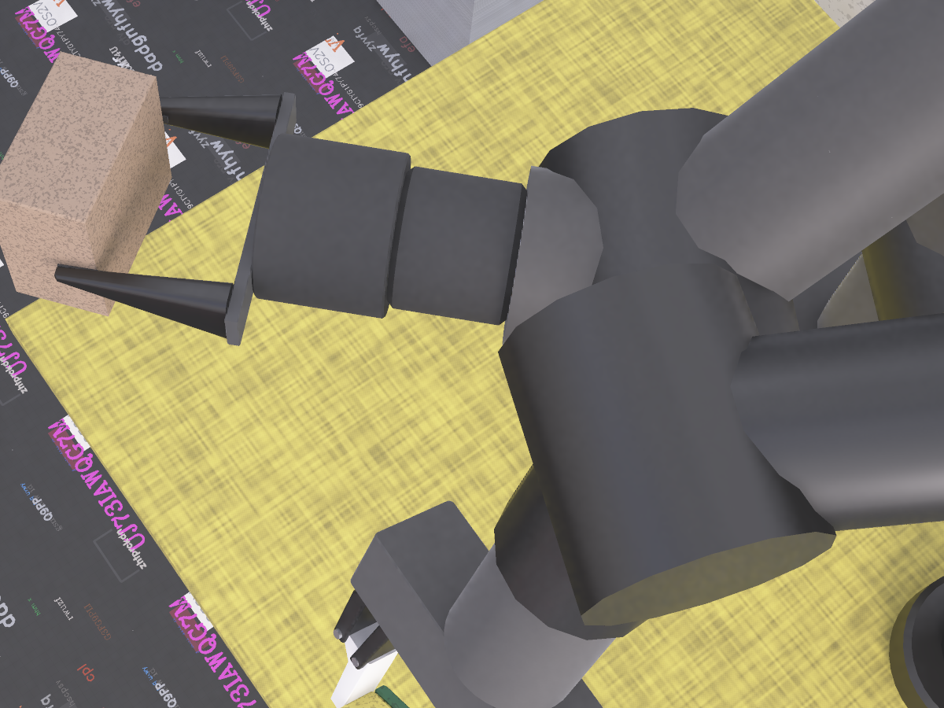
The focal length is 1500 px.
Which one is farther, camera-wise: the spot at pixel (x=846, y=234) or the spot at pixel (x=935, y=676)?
The spot at pixel (x=935, y=676).
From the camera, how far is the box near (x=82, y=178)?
0.653 metres.
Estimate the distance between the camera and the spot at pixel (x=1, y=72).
2.140 metres.
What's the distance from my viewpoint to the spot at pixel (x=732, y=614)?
0.977 metres.
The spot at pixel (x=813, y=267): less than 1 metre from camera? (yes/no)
Yes.
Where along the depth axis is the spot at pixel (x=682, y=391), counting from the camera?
0.451 metres.
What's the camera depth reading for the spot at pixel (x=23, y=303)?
2.009 metres.
